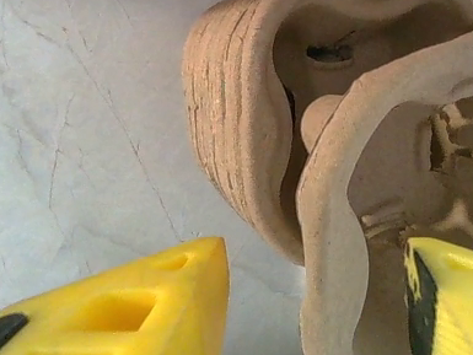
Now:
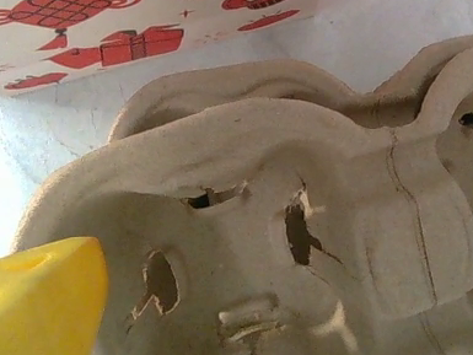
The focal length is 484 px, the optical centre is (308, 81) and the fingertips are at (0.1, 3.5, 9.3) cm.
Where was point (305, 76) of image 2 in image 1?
out of view
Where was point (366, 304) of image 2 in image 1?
out of view
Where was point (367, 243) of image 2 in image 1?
out of view
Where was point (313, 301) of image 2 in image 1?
[430, 202]
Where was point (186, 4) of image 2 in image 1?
out of view
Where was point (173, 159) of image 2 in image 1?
out of view
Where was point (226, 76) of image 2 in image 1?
out of view
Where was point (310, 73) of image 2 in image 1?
out of view
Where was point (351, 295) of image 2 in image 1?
out of view
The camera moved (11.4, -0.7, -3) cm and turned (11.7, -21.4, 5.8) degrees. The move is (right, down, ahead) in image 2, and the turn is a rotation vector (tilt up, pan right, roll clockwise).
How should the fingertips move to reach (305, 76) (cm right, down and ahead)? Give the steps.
In image 1: out of view, so can't triangulate
Depth by eye ≈ 18.5 cm
Right of the camera = (x − centre x) × depth / focal length = (305 − 308) × 18.5 / 484 = -0.1 cm
Down from the camera = (y − centre y) × depth / focal length = (76 − 81) × 18.5 / 484 = -0.2 cm
From the fingertips = (right, down, depth) − fingertips = (-0.1, -0.2, 18.5) − (0.1, 3.5, 9.3) = (-0.2, -3.7, 9.2) cm
Between the fingers? no
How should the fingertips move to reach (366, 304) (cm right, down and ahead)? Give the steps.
In image 1: out of view, so can't triangulate
Depth by eye ≈ 14.0 cm
Right of the camera = (x − centre x) × depth / focal length = (366 − 308) × 14.0 / 484 = 1.7 cm
Down from the camera = (y − centre y) × depth / focal length = (304 − 81) × 14.0 / 484 = 6.5 cm
From the fingertips = (right, down, depth) − fingertips = (1.7, 6.5, 14.0) − (0.1, 3.5, 9.3) = (1.6, 3.0, 4.7) cm
Between the fingers? no
